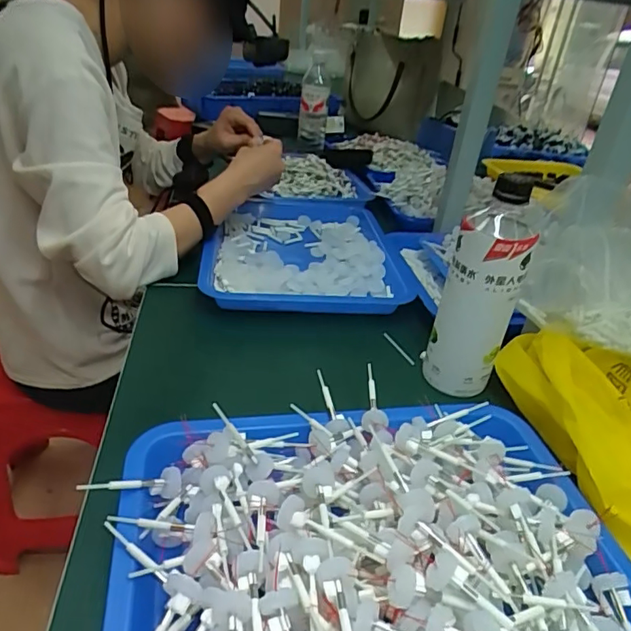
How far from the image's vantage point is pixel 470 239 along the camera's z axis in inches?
17.62

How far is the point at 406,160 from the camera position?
1.117 m

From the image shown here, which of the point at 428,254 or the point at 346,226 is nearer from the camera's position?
the point at 428,254

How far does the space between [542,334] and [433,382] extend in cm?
11.5

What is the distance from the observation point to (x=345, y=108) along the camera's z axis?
59.08 inches

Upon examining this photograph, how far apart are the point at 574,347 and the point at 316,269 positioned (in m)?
0.338

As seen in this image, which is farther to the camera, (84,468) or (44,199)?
(84,468)

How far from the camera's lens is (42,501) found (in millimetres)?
1252

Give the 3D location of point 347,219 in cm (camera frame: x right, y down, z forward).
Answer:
(5.3, -16.0, 86.2)

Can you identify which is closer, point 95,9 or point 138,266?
point 138,266

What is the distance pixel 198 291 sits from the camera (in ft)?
2.054

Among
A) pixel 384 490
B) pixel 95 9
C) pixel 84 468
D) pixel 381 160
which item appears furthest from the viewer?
pixel 84 468

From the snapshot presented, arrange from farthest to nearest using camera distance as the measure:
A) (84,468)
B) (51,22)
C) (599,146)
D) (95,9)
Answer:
(84,468) → (95,9) → (51,22) → (599,146)

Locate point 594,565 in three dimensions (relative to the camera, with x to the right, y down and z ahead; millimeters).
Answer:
(182, 163, 336)

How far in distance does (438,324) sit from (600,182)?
19.2 cm

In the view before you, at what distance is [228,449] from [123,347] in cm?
51.1

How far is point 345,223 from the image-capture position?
33.39 inches

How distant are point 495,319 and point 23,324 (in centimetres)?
66.3

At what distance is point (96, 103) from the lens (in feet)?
1.869

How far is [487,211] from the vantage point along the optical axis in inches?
18.00

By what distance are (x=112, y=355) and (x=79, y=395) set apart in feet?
0.333

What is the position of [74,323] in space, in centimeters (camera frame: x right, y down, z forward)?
(-36.1, 1.1, 77.3)

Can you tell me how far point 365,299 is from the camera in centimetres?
61.1
